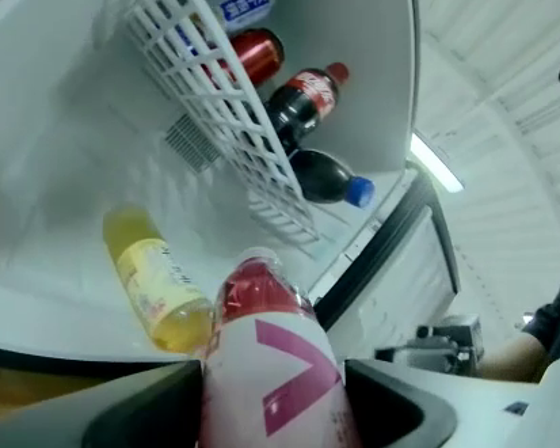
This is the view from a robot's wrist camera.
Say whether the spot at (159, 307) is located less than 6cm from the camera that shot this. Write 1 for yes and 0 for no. 0
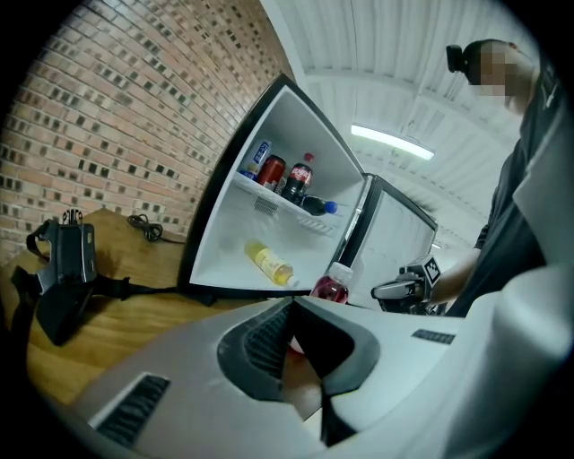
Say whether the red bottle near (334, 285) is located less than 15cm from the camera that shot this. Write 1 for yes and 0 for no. 0
